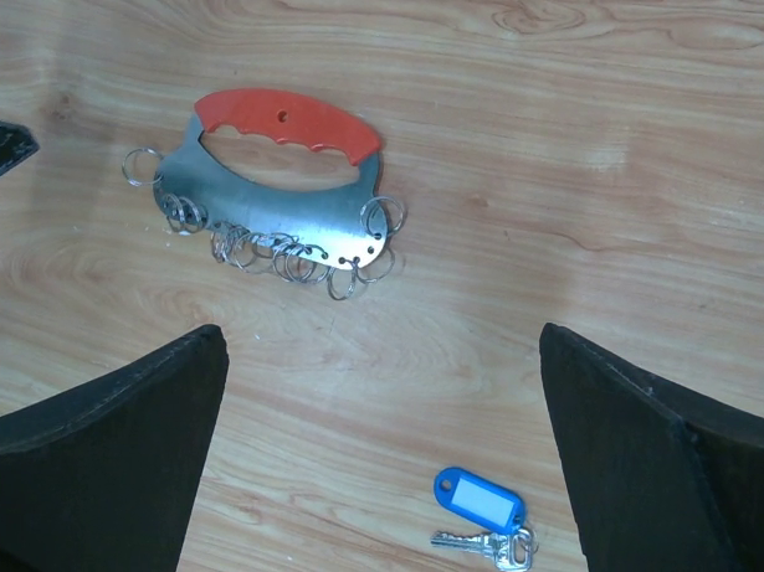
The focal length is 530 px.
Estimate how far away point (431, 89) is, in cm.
28.7
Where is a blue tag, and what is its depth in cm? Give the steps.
Location: (471, 498)
Edge pixels: (434, 480), (523, 522)
Apparent size = √((523 - 434)² + (522 - 480)²) = 98 px
True size ≈ 4.9 cm
Depth = focal length × true size / apparent size = 530 × 4.9 / 98 = 26.5 cm
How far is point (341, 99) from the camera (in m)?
0.300
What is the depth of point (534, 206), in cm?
27.5
